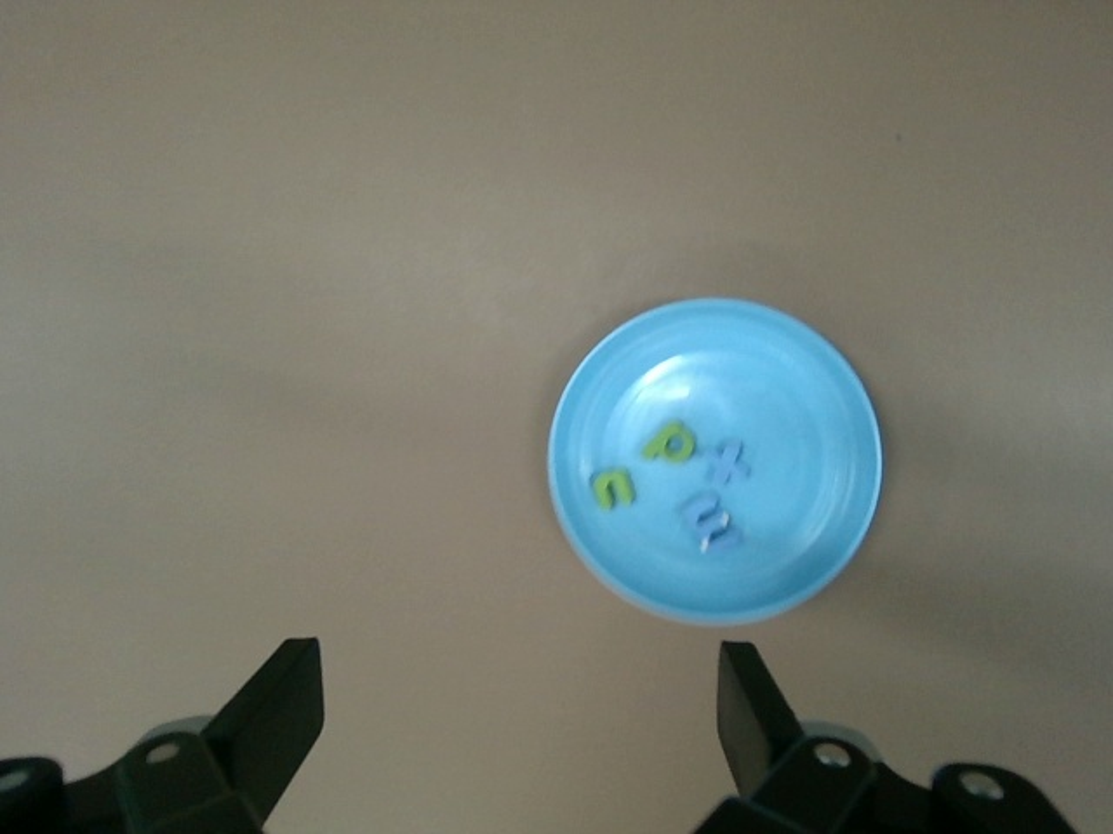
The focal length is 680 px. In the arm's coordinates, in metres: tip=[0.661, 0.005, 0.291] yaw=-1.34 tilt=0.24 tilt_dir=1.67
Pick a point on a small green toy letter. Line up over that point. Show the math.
Small green toy letter: at (673, 443)
Where the gripper would land: (652, 493)
Gap right in the image: about 0.015 m
Gap up in the image: about 0.033 m
Image right, in the arm's axes = (cos(yaw), sin(yaw)) = (cos(-1.34), sin(-1.34)) = (0.229, -0.973)
Image up, in the arm's axes = (-sin(yaw), cos(yaw)) = (0.973, 0.229)
Move = gap right * image right + gap up * image up = 0.015 * (0.229, -0.973) + 0.033 * (0.973, 0.229) = (0.036, -0.007) m
Target = tip + move = (0.661, 0.005) + (0.036, -0.007) = (0.697, -0.002) m
Length of the move = sqrt(0.036^2 + (-0.007)^2) = 0.037 m
Lined up to begin with (within 0.02 m)? 0.037 >= 0.02, so no
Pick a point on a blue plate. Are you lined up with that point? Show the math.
Blue plate: at (717, 438)
Where the gripper would land: (652, 493)
Gap right in the image: about 0.042 m
Gap up in the image: about 0.036 m
Image right, in the arm's axes = (cos(yaw), sin(yaw)) = (cos(-1.34), sin(-1.34)) = (0.229, -0.973)
Image up, in the arm's axes = (-sin(yaw), cos(yaw)) = (0.973, 0.229)
Move = gap right * image right + gap up * image up = 0.042 * (0.229, -0.973) + 0.036 * (0.973, 0.229) = (0.045, -0.033) m
Target = tip + move = (0.661, 0.005) + (0.045, -0.033) = (0.706, -0.028) m
Length of the move = sqrt(0.045^2 + (-0.033)^2) = 0.056 m
Lined up (within 0.02 m)? 0.056 >= 0.02, so no
